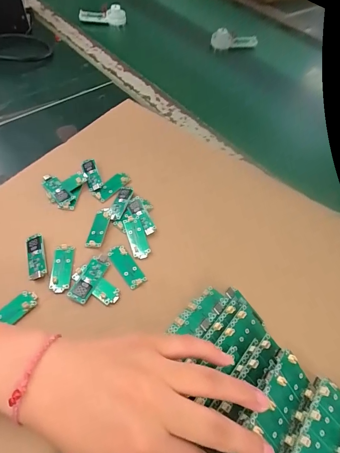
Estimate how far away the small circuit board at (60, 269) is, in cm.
29.9
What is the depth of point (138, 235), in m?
0.324
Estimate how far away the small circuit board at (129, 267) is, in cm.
30.6
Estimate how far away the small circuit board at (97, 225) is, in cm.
32.8
